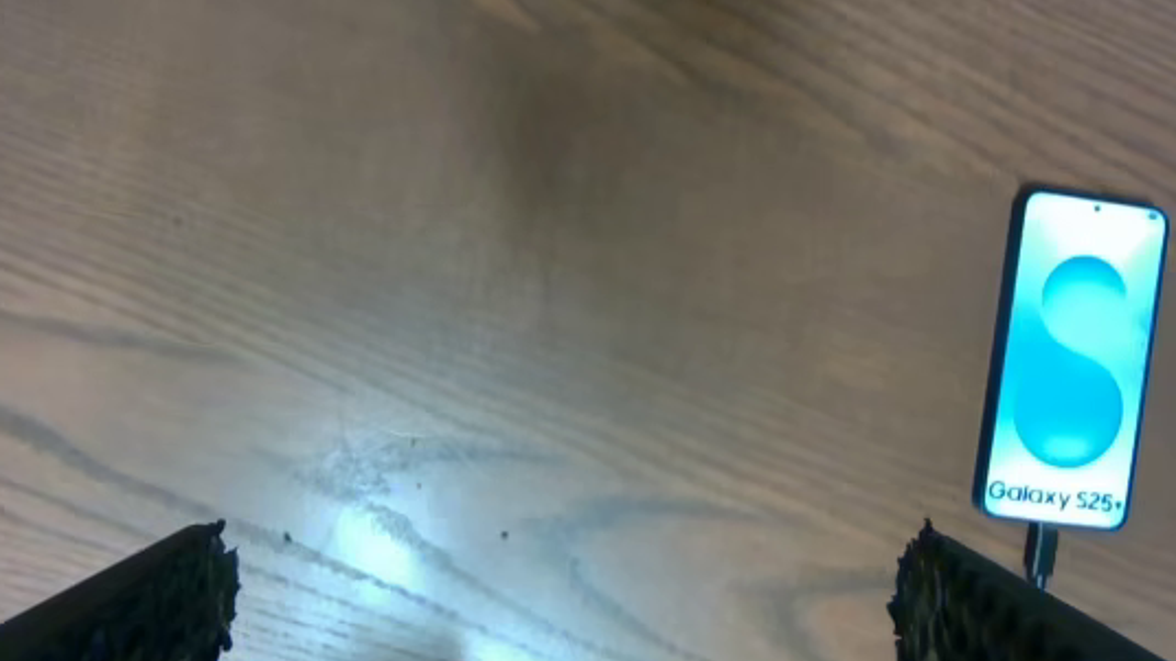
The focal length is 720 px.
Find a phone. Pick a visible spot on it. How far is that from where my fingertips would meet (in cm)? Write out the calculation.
Where the fingertips would meet: at (564, 569), depth ≈ 9.5 cm
Phone: at (1084, 249), depth ≈ 33.6 cm
Ahead = object depth − fingertip depth = 33.6 − 9.5 = 24.1 cm
Right of the fingertips ≈ 24.5 cm
Down from the fingertips ≈ -6.6 cm
Straight-line distance = √(ahead² + right² + down²) = √(24.1² + 24.5² + (-6.6)²) = 35.0 cm
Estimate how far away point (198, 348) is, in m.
0.310
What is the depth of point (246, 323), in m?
0.311
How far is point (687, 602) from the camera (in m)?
0.331
